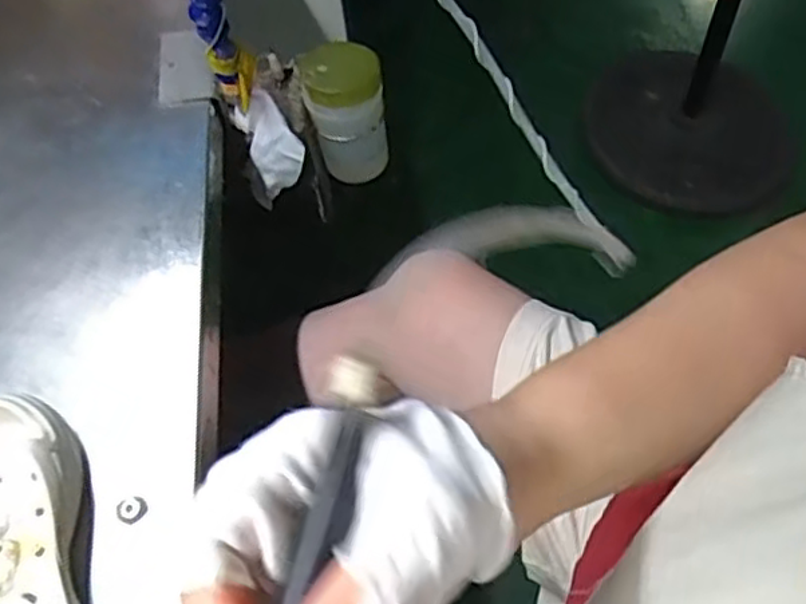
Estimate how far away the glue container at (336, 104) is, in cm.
78.4
